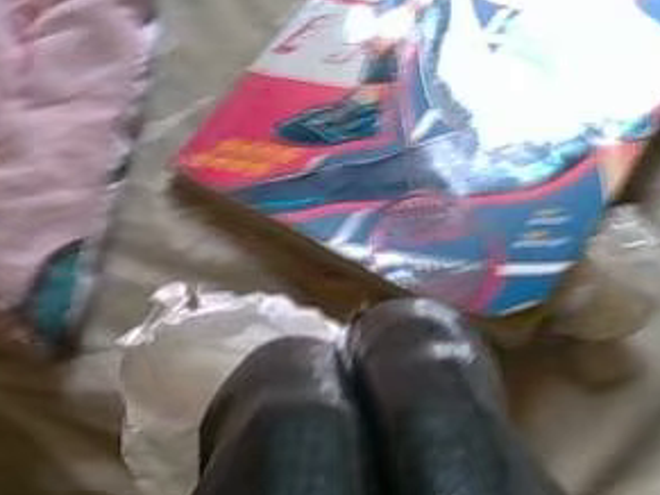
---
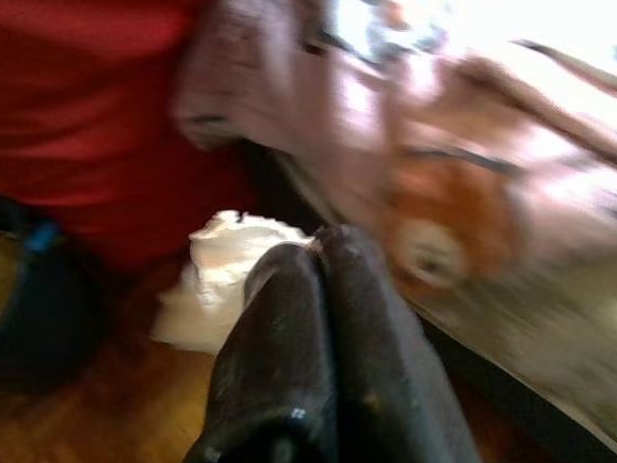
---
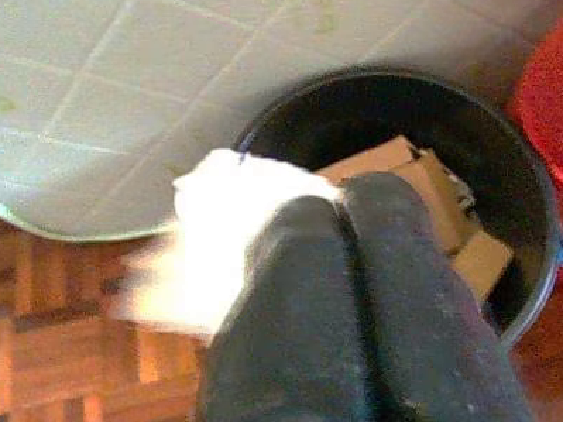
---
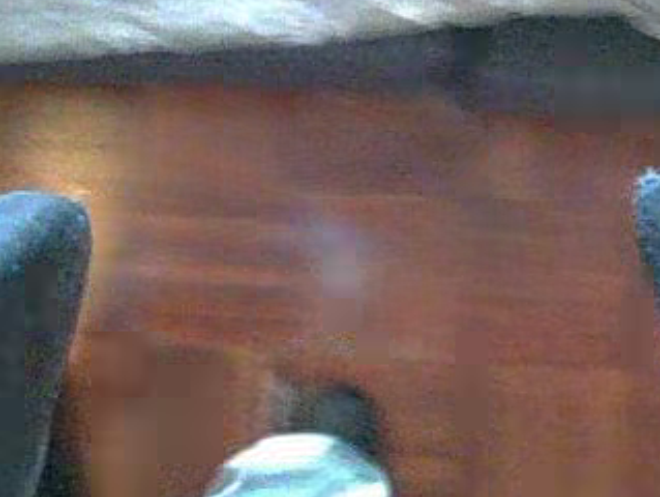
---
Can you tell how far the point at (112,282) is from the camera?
Around 67.8cm

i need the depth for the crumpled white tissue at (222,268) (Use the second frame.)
Around 12.0cm

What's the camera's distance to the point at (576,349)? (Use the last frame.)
Around 66.4cm

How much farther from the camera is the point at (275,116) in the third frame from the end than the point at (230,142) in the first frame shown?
10.5cm

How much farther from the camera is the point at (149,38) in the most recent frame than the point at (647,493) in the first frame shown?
7.5cm

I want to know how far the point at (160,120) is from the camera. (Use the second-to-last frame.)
Around 59.0cm

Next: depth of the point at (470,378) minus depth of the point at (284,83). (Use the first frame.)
Around -27.3cm

